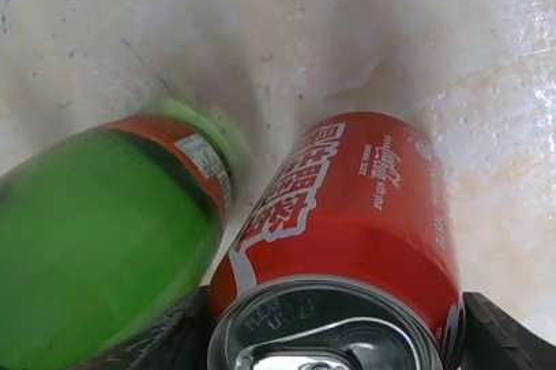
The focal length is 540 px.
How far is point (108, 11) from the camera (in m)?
0.200
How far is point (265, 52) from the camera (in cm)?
20.2
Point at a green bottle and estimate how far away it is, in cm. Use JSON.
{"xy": [76, 249], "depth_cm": 13.8}
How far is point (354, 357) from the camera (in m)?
0.116
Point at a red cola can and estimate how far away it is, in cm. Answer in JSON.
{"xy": [337, 344], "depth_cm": 11.5}
